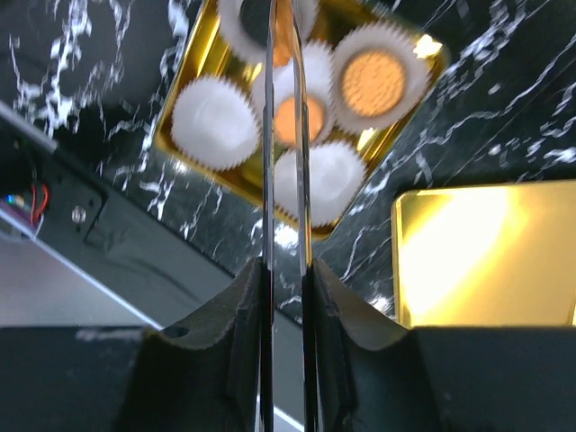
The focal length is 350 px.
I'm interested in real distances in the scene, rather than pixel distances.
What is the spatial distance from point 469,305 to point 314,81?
0.26 meters

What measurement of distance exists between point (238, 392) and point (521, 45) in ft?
1.02

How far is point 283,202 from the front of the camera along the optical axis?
309mm

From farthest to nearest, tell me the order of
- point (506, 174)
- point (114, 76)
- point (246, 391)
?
point (114, 76) > point (506, 174) > point (246, 391)

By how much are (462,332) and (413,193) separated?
0.30 m

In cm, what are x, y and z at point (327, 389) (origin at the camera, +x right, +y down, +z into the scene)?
(0.9, 4.4, 9.0)

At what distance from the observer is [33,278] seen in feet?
1.44

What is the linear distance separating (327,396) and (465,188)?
0.26 m

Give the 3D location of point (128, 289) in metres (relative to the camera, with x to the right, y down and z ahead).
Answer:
(-0.193, 0.082, 0.415)

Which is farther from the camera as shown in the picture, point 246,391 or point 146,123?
point 146,123

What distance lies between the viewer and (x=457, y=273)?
340mm

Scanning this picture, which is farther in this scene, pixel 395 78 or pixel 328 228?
pixel 328 228

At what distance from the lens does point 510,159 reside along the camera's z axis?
0.29 m

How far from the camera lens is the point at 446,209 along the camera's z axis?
31.8 cm

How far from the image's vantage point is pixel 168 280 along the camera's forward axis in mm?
400

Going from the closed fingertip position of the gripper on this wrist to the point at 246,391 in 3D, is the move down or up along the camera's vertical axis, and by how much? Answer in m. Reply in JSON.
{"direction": "down", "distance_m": 0.025}

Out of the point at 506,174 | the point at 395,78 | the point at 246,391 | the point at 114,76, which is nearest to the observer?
the point at 246,391

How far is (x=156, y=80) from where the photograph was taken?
32.0 cm

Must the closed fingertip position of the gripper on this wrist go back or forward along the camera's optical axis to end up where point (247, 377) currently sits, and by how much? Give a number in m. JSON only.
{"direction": "back", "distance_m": 0.057}

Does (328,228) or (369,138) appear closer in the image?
(369,138)

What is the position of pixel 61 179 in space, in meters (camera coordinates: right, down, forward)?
(-0.244, -0.043, 0.370)

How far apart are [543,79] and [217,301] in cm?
30.5

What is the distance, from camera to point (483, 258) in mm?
330

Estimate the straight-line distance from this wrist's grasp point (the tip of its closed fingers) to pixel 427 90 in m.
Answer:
0.18

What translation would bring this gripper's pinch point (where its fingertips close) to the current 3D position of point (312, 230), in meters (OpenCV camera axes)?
(0.021, -0.009, 0.167)

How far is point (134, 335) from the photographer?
0.121 feet

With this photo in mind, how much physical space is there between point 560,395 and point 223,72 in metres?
0.31
